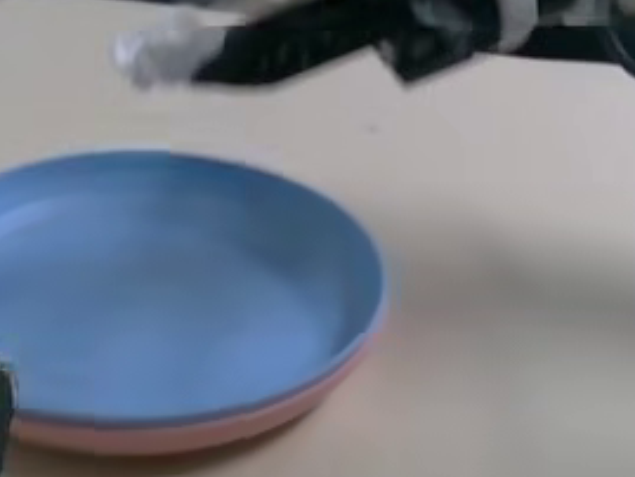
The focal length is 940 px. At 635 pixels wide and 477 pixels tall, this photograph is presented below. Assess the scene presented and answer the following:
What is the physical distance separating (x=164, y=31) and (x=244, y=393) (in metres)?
0.128

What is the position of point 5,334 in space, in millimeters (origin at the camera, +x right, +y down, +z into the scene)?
(-118, 36, 342)

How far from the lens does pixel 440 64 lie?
1.095ft

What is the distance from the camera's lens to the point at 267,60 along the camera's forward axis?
0.325 m

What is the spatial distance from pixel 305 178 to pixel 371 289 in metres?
0.148

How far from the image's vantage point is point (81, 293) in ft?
1.219

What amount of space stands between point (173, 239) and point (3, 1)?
46.2 centimetres

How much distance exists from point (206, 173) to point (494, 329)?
150 mm

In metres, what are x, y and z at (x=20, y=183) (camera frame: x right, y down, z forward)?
(-0.133, -0.025, 0.411)

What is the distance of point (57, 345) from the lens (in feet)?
1.111

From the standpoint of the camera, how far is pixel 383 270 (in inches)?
14.30

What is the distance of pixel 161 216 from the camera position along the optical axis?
1.398 feet

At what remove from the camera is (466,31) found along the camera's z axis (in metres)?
0.319

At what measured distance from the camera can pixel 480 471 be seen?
1.000 ft

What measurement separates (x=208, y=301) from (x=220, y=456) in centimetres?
8.9

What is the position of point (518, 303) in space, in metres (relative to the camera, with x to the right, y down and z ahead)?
(0.085, 0.028, 0.402)

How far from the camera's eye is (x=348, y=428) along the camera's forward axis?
0.318 m

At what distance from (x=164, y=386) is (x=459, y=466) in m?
0.105
